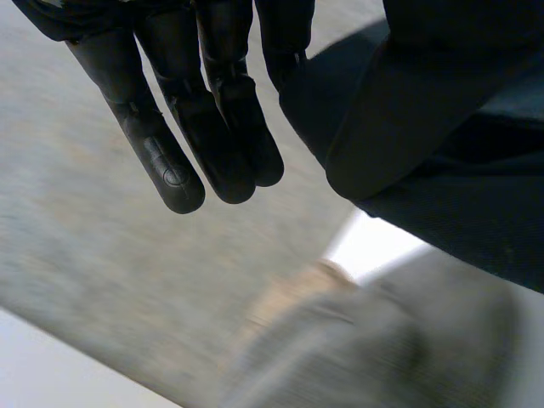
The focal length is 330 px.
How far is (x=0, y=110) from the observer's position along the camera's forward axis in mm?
511

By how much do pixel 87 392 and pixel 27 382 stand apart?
0.08 meters

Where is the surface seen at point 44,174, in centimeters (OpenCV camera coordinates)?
(-36.5, -5.1, 52.9)

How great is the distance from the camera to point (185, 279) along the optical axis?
579mm

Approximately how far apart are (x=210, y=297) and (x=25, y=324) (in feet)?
0.94

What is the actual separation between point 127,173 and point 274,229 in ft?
0.87

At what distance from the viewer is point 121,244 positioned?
55.7 centimetres

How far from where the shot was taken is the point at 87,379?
0.52 metres

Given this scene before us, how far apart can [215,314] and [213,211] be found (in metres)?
0.18

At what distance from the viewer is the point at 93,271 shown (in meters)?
0.55

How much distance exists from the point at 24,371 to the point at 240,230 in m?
0.38

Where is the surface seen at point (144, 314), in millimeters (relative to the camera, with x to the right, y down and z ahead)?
(-220, 185, 571)

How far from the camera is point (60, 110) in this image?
1.726ft

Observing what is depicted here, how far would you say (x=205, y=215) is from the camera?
577mm

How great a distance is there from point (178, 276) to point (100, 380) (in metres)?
0.20

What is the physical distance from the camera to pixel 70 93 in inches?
20.75

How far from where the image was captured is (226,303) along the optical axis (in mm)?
594

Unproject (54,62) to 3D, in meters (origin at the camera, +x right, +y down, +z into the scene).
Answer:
(-0.343, -0.228, 0.521)
